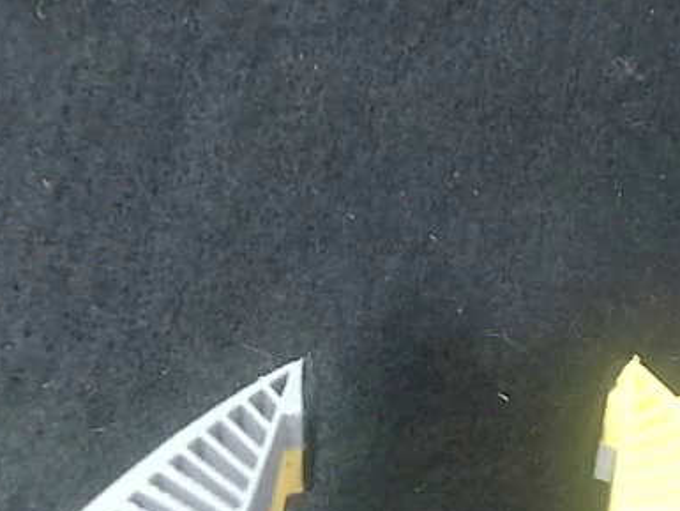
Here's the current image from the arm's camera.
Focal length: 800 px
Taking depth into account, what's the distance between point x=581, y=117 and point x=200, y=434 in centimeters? around 9.5 centimeters
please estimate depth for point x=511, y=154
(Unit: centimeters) around 15.3 centimeters
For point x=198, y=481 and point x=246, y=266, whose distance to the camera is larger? point x=246, y=266
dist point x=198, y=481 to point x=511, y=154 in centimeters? around 8.7 centimeters
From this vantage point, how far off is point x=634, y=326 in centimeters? around 15.0 centimeters
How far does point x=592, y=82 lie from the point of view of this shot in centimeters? around 15.5 centimeters
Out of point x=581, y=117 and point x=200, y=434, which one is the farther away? point x=581, y=117
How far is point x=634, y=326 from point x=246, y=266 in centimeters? around 7.5 centimeters
